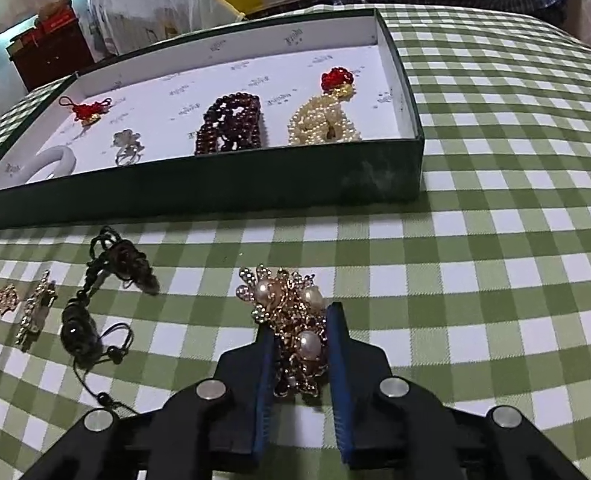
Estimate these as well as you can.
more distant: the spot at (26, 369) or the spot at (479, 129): the spot at (479, 129)
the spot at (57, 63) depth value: 162 cm
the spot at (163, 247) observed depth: 17 cm
